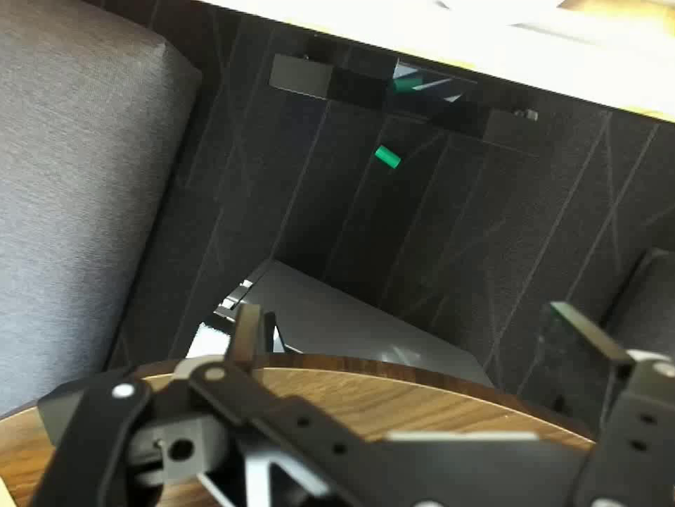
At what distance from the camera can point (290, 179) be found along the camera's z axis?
128.0 cm

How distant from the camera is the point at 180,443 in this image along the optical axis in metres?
0.111

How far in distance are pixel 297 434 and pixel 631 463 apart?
0.052 m

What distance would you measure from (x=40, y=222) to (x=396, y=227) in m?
0.767

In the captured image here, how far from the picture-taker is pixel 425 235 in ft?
4.108

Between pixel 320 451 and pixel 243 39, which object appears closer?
pixel 320 451

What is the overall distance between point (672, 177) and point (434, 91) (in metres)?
0.551

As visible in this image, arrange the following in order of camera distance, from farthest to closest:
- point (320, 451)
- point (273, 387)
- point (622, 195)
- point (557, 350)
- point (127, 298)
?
1. point (127, 298)
2. point (622, 195)
3. point (273, 387)
4. point (557, 350)
5. point (320, 451)

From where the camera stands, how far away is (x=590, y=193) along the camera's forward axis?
1.196 m

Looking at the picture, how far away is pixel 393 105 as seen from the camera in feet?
3.897

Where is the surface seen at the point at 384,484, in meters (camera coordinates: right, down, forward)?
(0.007, 0.033, 0.074)

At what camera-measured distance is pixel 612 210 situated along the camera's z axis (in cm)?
119.7

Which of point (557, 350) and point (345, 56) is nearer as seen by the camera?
point (557, 350)

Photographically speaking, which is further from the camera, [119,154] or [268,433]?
[119,154]

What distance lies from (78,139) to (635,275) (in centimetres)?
120.2

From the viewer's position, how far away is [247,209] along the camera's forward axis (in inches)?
50.91

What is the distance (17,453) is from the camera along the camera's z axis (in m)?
0.286

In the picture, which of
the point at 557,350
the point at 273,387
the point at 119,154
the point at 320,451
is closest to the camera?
the point at 320,451

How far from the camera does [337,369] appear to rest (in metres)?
0.273

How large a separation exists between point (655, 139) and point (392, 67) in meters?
0.592

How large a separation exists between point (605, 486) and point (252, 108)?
1271 millimetres

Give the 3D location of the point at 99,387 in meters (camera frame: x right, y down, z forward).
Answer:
(-0.049, 0.028, 0.104)

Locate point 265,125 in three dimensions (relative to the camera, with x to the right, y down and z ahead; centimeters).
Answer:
(-17.9, -31.5, 126.6)
